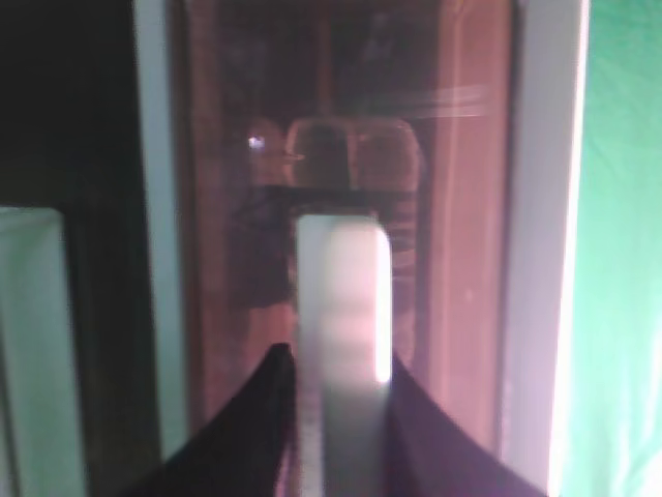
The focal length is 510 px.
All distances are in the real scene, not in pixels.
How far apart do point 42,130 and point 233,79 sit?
0.173ft

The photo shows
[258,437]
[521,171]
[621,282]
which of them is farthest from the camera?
[621,282]

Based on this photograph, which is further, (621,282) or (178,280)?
(621,282)

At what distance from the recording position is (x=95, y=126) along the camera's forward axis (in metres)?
0.133

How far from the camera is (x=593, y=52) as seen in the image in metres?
0.319

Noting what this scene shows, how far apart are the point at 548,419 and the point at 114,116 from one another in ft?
0.446

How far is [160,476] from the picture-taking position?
0.067 m

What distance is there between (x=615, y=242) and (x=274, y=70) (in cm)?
29.0

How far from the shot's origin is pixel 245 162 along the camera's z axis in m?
0.130

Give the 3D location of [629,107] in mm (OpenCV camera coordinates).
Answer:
(184, -76, 319)

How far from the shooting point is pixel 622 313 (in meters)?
0.340

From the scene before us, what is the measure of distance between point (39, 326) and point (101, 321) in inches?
0.61

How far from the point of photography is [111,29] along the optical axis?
12.9cm

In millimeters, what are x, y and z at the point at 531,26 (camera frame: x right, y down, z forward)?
(45, -46, 116)

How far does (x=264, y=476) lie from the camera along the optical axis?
7.2cm

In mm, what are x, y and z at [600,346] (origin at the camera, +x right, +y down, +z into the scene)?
(180, 79, 346)

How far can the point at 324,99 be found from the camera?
0.416ft

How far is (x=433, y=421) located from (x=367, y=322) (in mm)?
21

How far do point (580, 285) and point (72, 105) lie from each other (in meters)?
0.320

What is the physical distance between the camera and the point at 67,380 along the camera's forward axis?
0.144 m

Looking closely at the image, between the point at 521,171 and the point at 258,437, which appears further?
the point at 521,171

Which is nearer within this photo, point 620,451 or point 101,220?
point 101,220

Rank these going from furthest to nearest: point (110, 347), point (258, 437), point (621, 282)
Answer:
1. point (621, 282)
2. point (110, 347)
3. point (258, 437)
